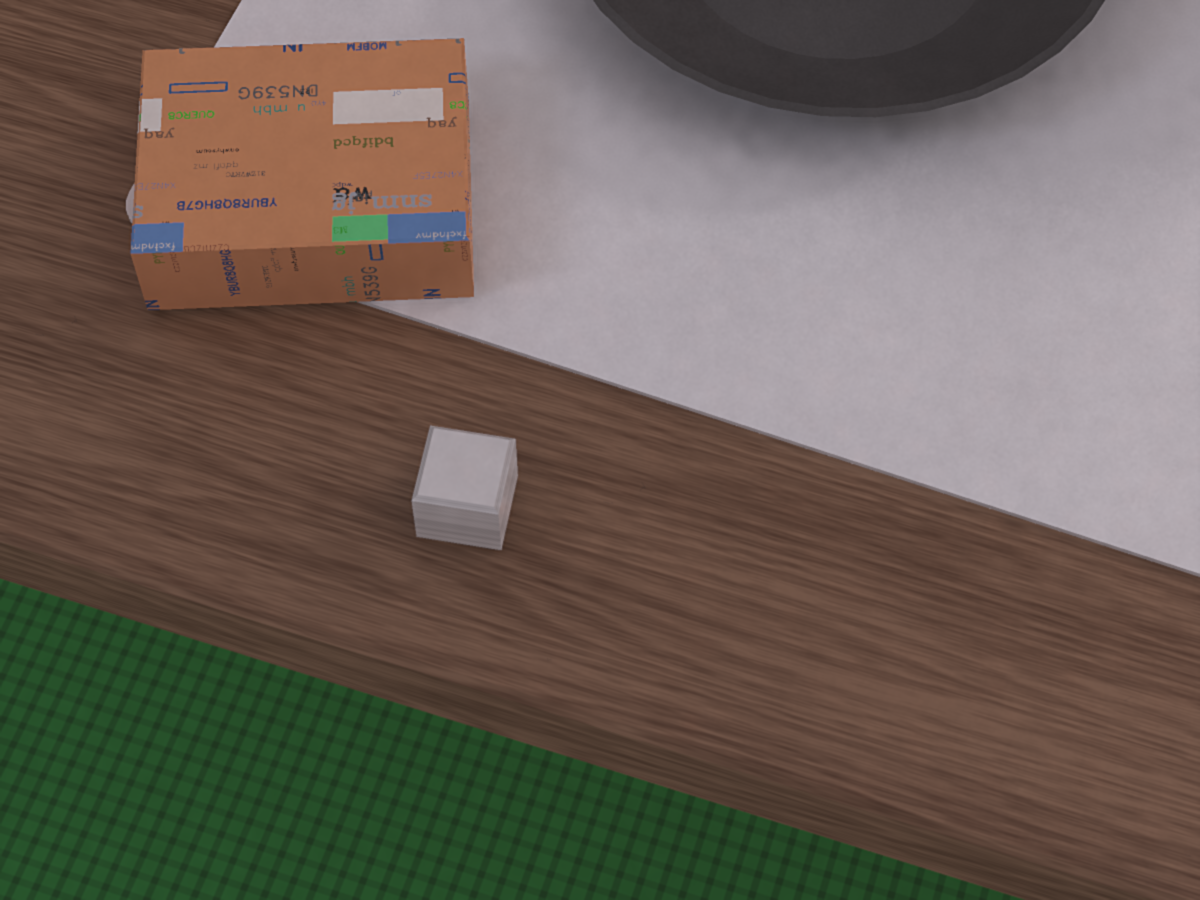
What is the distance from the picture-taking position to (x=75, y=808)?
1425 mm

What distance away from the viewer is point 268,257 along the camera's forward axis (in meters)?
0.600

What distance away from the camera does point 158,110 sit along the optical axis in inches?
24.27

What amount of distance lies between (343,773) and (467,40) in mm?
842

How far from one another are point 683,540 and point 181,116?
173mm

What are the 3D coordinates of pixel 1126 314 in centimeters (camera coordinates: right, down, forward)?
(13.8, -3.6, 61.9)

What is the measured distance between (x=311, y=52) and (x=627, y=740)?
204 mm

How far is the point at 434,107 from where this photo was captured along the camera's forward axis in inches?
24.30

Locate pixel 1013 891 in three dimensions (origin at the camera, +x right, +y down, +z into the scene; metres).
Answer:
(0.100, 0.106, 0.567)

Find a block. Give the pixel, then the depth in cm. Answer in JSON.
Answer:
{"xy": [465, 487], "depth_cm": 57.0}

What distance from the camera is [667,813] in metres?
1.424

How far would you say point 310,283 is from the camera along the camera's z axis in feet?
2.004

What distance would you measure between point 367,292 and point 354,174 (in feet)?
0.103

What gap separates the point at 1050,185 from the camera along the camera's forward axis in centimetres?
63.9

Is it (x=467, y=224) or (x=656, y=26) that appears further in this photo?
(x=656, y=26)

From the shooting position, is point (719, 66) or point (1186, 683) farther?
point (719, 66)

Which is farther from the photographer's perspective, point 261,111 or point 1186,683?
point 261,111

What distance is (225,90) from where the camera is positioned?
0.620 meters
